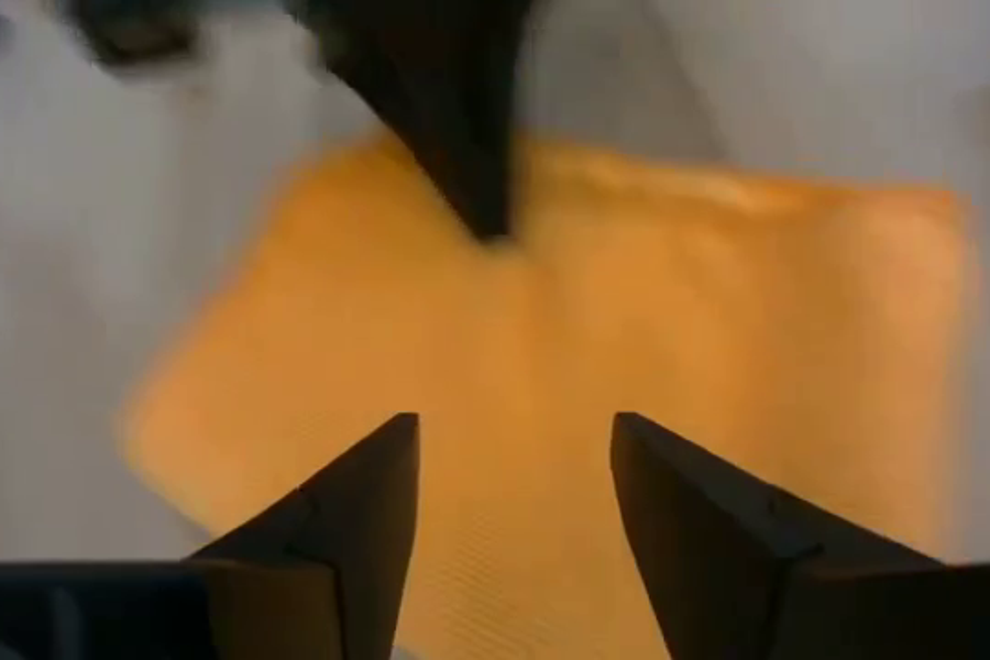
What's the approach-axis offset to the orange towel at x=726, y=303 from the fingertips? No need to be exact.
6 cm
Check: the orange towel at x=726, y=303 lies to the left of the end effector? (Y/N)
N
